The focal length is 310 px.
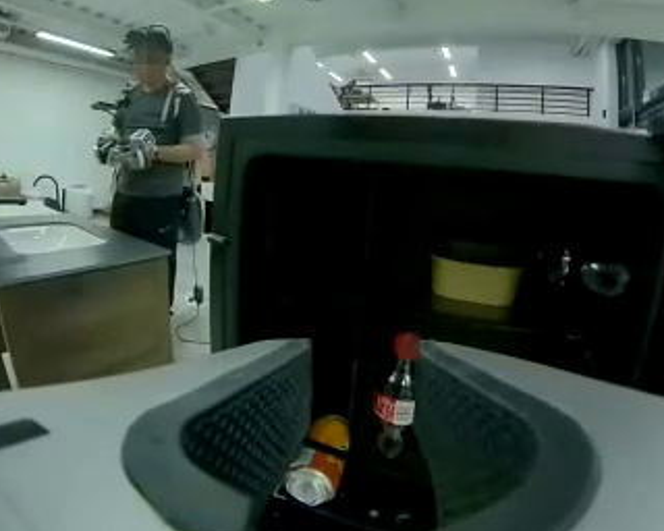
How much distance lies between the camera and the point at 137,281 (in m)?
0.832

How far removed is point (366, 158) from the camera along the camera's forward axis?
221 mm

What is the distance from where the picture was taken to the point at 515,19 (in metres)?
2.253

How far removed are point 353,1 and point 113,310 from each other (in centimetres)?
360.8

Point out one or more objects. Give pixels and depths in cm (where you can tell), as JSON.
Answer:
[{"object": "low black fridge", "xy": [532, 181]}, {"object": "orange drink can", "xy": [314, 461], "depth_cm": 41.8}]

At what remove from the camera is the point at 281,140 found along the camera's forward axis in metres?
0.249

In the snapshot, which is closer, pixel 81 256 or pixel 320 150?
pixel 320 150

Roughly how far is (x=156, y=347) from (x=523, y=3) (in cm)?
396.8

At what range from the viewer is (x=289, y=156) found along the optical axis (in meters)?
0.251

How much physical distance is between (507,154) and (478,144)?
2.1 centimetres

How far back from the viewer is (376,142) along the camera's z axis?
0.214 m

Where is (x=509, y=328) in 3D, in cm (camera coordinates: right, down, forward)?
(17.4, 7.0, 29.2)

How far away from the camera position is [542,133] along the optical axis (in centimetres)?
16.5

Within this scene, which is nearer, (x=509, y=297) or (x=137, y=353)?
(x=509, y=297)

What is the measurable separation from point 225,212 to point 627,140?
12.90 inches

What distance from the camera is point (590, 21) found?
1885 mm

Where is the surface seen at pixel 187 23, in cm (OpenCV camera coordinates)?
(-211.1, -318.5, 333.5)
